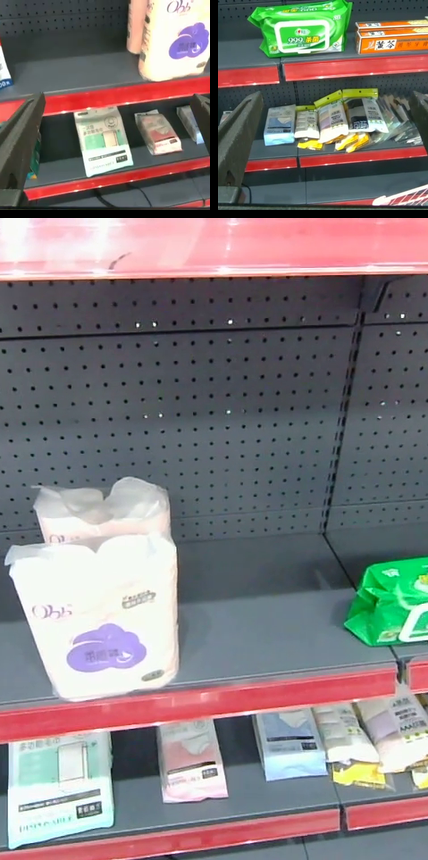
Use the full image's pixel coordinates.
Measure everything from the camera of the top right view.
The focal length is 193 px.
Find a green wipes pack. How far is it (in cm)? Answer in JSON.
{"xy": [300, 26], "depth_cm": 40.1}
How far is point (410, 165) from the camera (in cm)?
112.6
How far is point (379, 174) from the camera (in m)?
1.096
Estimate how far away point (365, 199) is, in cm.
100.5
